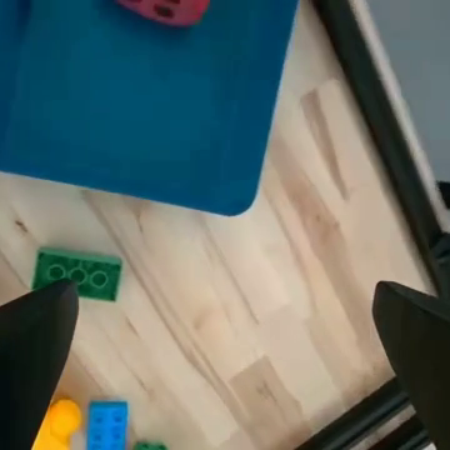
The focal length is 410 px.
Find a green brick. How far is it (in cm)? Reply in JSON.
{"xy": [94, 270], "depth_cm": 31.4}
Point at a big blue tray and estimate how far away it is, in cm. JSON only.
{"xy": [124, 108], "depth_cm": 32.2}
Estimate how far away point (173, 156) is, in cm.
33.6
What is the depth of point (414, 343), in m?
0.090
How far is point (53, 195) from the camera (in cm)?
31.9
